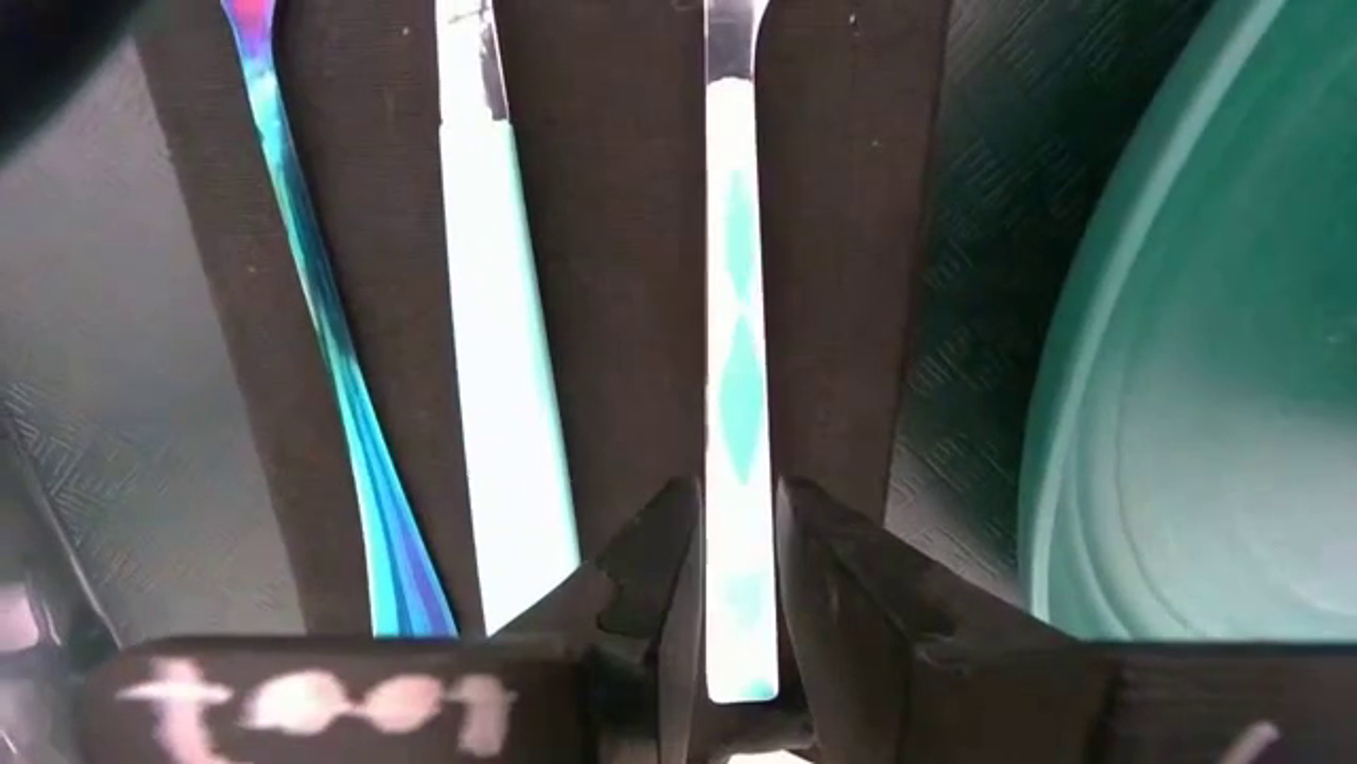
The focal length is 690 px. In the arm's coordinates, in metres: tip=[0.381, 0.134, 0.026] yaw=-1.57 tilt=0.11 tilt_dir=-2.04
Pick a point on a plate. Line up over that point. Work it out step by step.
Plate: at (1220, 404)
Going straight down, the gripper lands at: (728, 450)
Offset right in the picture ≈ 0.099 m
Offset up in the picture ≈ 0.004 m
Picture right, in the arm's axes = (cos(yaw), sin(yaw)) = (cos(-1.57), sin(-1.57)) = (0.001, -1.000)
Picture up, in the arm's axes = (-sin(yaw), cos(yaw)) = (1.000, 0.001)
Move = offset right * picture right + offset up * picture up = 0.099 * (0.001, -1.000) + 0.004 * (1.000, 0.001) = (0.004, -0.099) m
Goal = tip + move = (0.381, 0.134) + (0.004, -0.099) = (0.385, 0.035) m
Length of the move = sqrt(0.004^2 + (-0.099)^2) = 0.099 m
Lined up to begin with (within 0.02 m)? 0.099 >= 0.02, so no
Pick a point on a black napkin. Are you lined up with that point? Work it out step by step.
Black napkin: at (615, 253)
Going straight down, the gripper lands at: (728, 450)
Offset right in the picture ≈ -0.019 m
Offset up in the picture ≈ 0.036 m
Picture right, in the arm's axes = (cos(yaw), sin(yaw)) = (cos(-1.57), sin(-1.57)) = (0.001, -1.000)
Picture up, in the arm's axes = (-sin(yaw), cos(yaw)) = (1.000, 0.001)
Move = offset right * picture right + offset up * picture up = -0.019 * (0.001, -1.000) + 0.036 * (1.000, 0.001) = (0.036, 0.019) m
Goal = tip + move = (0.381, 0.134) + (0.036, 0.019) = (0.417, 0.153) m
Length of the move = sqrt(0.036^2 + 0.019^2) = 0.041 m
Lined up (within 0.02 m)? 0.041 >= 0.02, so no
